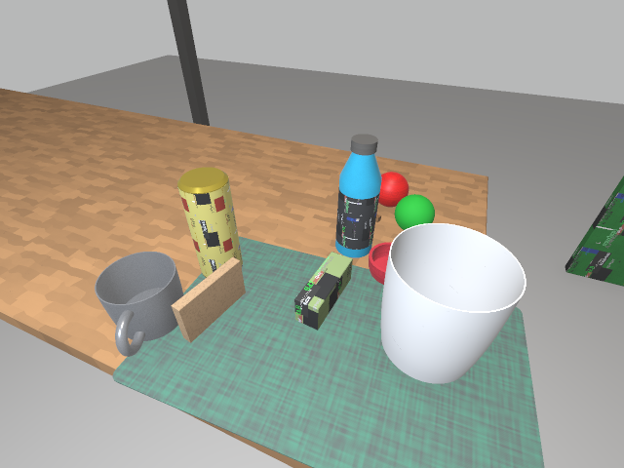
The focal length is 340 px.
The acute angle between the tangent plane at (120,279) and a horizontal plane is 88°.
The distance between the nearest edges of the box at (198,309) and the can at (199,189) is 0.019 m.
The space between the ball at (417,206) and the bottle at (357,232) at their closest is 0.045 m.
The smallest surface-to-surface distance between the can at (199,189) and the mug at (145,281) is 0.034 m.
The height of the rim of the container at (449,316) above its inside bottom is 0.107 m.
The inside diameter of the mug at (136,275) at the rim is 0.073 m.
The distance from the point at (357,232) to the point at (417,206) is 0.102 m.
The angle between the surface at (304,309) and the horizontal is 89°.
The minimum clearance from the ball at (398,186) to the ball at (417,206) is 0.015 m.
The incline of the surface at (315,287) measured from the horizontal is 0°.
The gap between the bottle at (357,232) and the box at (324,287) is 0.039 m.
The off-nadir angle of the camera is 52°.
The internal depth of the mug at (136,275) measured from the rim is 0.054 m.
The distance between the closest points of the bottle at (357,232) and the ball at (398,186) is 0.074 m.
